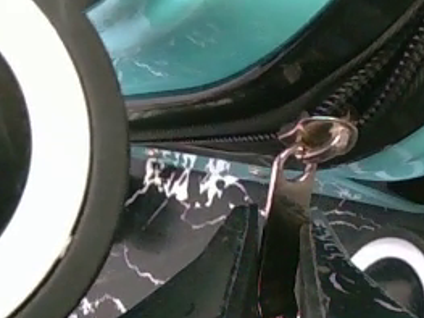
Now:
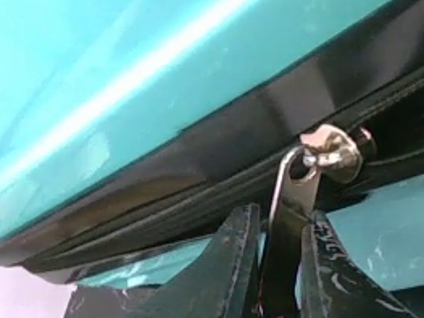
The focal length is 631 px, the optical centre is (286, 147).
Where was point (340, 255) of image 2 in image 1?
on the gripper
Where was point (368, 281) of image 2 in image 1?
on the gripper
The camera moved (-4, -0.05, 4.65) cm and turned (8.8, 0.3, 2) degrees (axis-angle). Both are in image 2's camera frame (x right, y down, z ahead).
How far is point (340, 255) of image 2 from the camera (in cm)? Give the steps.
Same point in image 1: it moves with the camera, so can't triangulate
Depth by eye ≈ 11.3 cm
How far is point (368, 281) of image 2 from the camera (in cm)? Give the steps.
Same point in image 1: it moves with the camera, so can't triangulate
Depth by eye ≈ 10.0 cm
